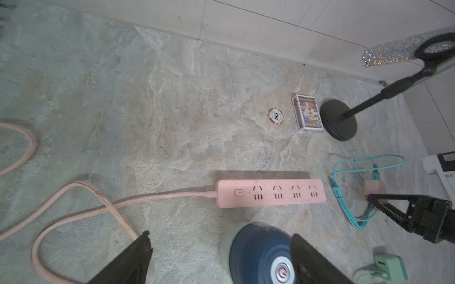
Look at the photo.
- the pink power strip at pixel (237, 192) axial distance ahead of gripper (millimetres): 141
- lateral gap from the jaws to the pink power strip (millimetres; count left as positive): -28
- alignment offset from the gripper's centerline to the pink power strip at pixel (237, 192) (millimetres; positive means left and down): -28, 91
